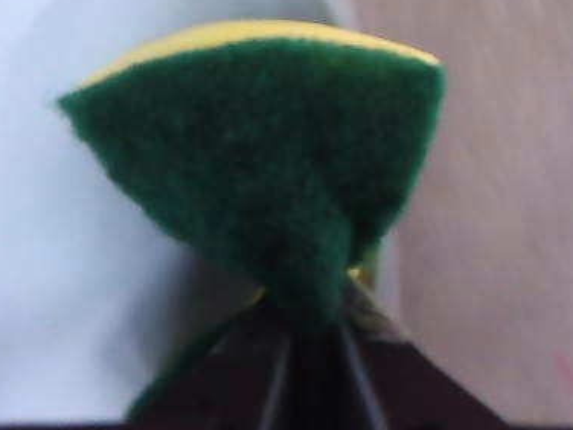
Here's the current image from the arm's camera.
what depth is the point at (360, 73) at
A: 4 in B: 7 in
A
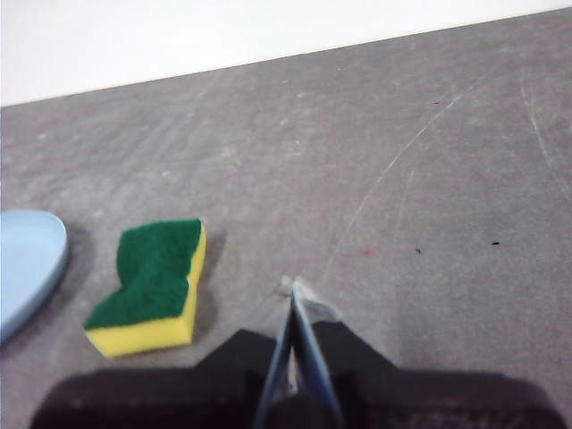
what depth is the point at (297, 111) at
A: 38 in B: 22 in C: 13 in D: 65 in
B
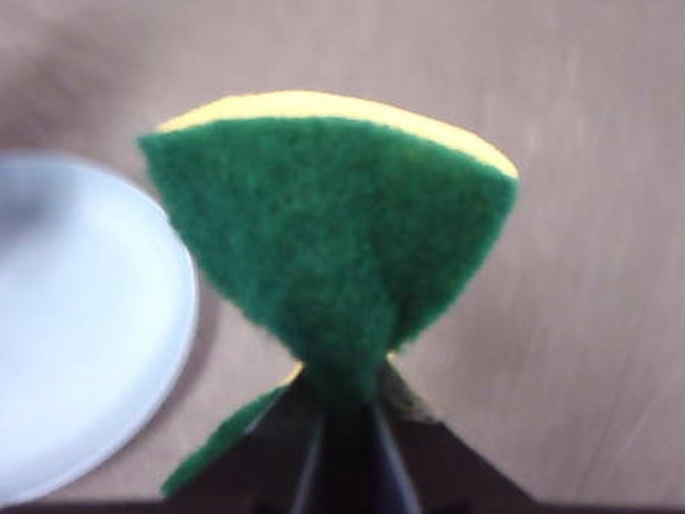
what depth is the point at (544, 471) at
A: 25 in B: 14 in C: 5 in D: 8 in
B
